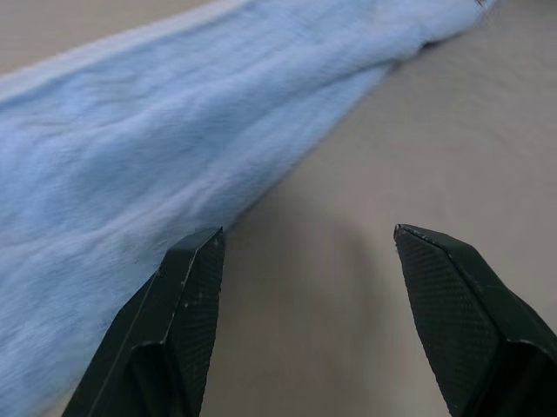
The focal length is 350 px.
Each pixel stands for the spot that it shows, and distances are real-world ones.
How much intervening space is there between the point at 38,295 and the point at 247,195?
0.074 meters

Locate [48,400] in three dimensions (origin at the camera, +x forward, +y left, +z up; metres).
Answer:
(0.087, 0.059, -0.049)

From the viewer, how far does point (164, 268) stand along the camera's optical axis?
2.82 inches

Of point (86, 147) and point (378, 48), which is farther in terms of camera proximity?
point (378, 48)

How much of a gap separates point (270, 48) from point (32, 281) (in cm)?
13.1

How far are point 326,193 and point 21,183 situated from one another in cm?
10.9

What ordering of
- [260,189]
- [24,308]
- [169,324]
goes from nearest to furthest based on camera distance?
[169,324]
[24,308]
[260,189]

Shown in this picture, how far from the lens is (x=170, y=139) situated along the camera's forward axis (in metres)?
0.122

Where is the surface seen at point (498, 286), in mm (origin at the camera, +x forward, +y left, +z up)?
(67, -43, -15)

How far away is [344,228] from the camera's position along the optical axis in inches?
5.60

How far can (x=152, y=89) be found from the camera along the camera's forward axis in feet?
0.441

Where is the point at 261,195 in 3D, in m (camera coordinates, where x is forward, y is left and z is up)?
(0.139, 0.007, 0.006)

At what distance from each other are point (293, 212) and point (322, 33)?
0.308ft

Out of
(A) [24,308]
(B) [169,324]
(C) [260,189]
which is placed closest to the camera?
(B) [169,324]

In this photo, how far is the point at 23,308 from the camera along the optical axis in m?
0.092

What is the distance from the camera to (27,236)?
0.101m

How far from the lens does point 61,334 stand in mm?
92

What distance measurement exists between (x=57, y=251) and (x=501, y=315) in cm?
11.3

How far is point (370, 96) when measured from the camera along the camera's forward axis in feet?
0.583

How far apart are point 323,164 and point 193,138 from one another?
58 millimetres

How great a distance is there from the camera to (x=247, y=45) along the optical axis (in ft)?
0.516

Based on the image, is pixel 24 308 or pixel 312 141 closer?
pixel 24 308

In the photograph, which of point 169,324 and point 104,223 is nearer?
point 169,324
